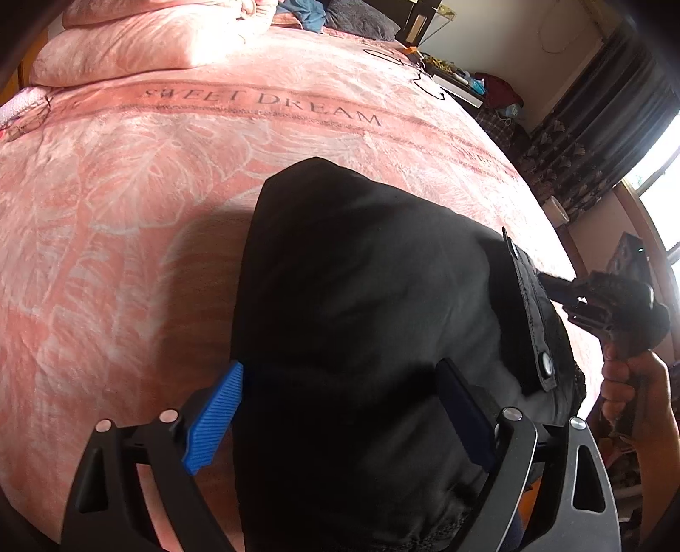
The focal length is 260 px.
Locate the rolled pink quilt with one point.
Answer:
(140, 46)

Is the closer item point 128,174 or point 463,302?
point 463,302

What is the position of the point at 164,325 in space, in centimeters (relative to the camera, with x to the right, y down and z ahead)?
(-12.1, 2.6, 15.0)

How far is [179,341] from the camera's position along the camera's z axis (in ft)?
0.491

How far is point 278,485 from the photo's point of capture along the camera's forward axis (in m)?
0.092

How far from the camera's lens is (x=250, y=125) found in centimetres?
26.9

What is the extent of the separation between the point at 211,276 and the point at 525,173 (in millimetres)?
2766

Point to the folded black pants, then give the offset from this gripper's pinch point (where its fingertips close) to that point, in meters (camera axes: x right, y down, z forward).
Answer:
[361, 276], offset (0.011, -0.040, -0.009)

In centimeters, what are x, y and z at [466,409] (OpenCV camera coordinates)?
(4.6, 4.4, 7.9)

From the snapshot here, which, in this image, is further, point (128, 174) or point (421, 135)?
point (421, 135)

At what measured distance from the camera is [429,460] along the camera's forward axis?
0.092 meters

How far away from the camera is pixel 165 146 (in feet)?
0.711

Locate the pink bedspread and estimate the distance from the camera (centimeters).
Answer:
[127,212], 17.1 centimeters

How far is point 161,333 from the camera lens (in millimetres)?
147

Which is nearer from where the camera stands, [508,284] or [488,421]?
[488,421]

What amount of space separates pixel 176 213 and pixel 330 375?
0.632 ft

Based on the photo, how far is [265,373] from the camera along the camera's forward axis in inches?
4.40

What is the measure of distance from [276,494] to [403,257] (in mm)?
133

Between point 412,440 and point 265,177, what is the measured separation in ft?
0.821

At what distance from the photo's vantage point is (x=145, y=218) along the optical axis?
177 millimetres
